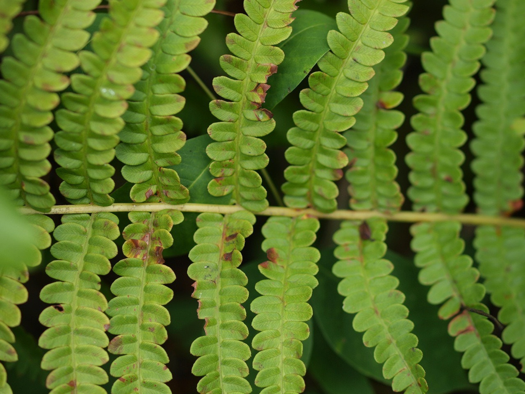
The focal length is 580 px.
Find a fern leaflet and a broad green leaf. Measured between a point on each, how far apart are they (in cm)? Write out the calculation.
Fern leaflet: pixel (378, 134), depth ~ 21.0 cm
Broad green leaf: pixel (297, 52), depth ~ 19.7 cm
Offset in the image plane ~ 4.0 cm
Depth offset = 21.0 - 19.7 = 1.3 cm
Total distance = sqrt(offset in the image plane**2 + depth offset**2) = sqrt(4.0**2 + 1.3**2) = 4.2 cm
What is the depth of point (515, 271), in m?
0.215
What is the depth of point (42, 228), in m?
0.179
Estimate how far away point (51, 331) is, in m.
0.173
